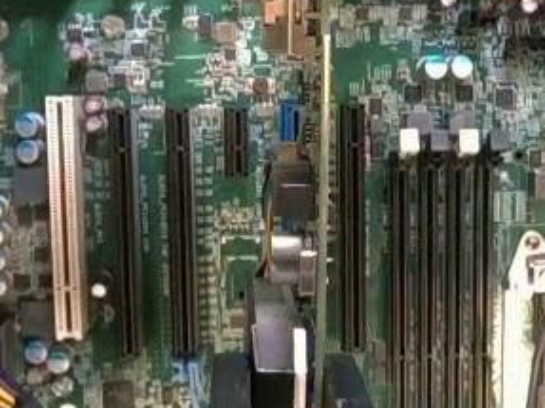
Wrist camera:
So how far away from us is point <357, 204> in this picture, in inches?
Roughly 10.6in.
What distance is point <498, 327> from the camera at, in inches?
Roughly 11.1in.
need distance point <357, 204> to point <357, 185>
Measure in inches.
Roughly 0.3in.
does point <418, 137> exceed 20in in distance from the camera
No.
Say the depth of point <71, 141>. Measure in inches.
Roughly 10.0in.
